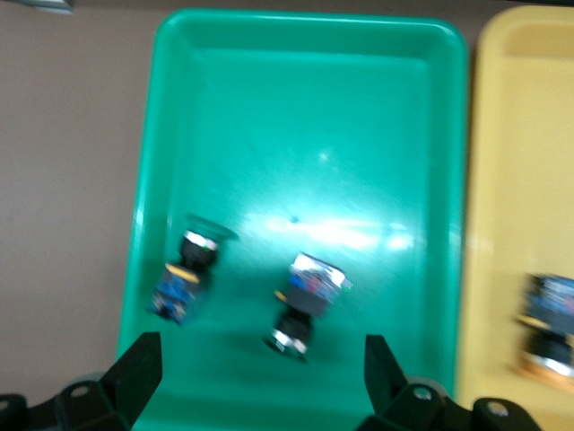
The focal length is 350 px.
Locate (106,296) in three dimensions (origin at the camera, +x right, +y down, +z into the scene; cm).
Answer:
(-15.2, 6.6, 28.7)

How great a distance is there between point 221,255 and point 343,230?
0.102m

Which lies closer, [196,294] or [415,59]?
[196,294]

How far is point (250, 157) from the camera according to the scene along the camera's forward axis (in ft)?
0.962

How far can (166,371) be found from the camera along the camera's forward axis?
0.278 metres

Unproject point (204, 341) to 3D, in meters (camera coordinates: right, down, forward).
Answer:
(-0.068, 0.101, 0.280)

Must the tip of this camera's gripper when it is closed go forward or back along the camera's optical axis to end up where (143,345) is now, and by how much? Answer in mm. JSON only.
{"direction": "back", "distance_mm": 29}

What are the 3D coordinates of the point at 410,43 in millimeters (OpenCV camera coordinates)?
(100, -143, 284)

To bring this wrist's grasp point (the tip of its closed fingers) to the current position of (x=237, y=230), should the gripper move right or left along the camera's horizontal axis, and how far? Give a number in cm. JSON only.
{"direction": "left", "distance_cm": 3.2}

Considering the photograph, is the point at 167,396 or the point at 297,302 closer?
the point at 297,302

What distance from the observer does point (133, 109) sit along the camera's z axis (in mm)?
303

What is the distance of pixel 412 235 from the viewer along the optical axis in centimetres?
28.1

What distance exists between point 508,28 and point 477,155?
0.105 metres

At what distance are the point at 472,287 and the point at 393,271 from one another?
57 mm

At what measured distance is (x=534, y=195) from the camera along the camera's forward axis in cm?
28.0

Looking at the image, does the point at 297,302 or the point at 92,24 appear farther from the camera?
the point at 92,24

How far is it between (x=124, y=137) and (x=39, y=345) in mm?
187

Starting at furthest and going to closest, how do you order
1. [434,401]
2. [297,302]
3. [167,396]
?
[167,396] → [297,302] → [434,401]

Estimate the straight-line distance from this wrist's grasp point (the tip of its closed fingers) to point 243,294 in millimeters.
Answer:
122

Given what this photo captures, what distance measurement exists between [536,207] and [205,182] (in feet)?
0.894

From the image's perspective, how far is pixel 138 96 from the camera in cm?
30.4

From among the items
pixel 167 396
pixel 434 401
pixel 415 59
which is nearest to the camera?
pixel 434 401

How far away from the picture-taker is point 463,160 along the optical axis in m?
0.264

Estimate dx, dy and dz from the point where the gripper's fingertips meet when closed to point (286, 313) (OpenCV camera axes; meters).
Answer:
(0.009, 0.013, 0.097)

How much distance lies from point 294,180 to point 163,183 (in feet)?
0.354

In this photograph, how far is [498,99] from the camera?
11.39 inches

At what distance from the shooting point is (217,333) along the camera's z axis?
28.0 cm
